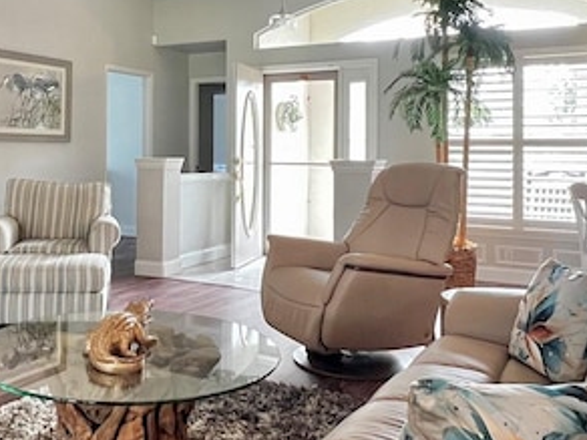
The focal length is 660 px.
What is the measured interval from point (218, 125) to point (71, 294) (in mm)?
4280

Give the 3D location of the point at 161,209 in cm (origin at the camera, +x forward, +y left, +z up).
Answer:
(590, 120, 9)

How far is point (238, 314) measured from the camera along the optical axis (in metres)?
4.76

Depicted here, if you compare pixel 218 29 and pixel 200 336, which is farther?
pixel 218 29

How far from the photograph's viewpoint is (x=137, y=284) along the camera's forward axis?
18.5 feet

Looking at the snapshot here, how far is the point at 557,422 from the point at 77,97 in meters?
5.61

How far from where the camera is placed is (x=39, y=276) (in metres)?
3.89

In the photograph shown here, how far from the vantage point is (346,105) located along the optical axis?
6.52 m

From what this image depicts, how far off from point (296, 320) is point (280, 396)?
0.47 meters

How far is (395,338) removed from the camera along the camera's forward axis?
342 centimetres

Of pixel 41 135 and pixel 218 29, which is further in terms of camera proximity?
pixel 218 29

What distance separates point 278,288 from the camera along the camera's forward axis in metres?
3.59

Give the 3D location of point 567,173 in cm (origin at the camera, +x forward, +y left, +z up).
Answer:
(589, -221, 41)

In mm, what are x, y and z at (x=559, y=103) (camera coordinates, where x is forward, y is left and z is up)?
(5845, -2161, 993)

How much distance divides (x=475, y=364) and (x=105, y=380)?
1.24m

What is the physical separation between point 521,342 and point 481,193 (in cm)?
382

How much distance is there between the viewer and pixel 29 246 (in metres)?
4.35

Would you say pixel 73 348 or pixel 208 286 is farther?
pixel 208 286

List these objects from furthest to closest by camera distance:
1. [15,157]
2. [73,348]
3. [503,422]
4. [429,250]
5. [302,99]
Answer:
[302,99] → [15,157] → [429,250] → [73,348] → [503,422]

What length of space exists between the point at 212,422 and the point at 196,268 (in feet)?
12.2

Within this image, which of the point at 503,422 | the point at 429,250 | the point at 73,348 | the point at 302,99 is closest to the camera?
the point at 503,422

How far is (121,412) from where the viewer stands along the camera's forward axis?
7.04 ft

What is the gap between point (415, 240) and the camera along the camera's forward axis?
3.70 m
